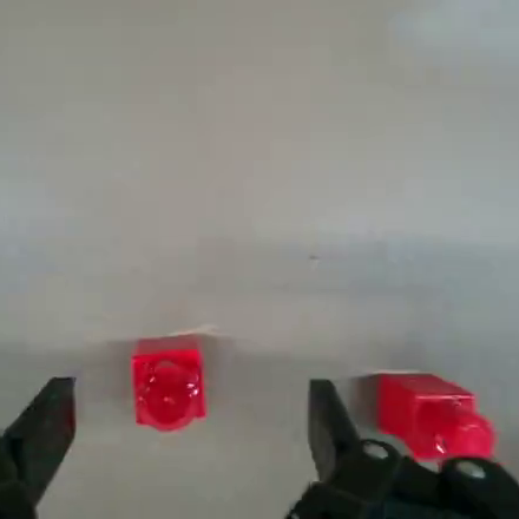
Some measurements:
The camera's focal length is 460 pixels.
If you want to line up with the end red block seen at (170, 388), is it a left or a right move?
left
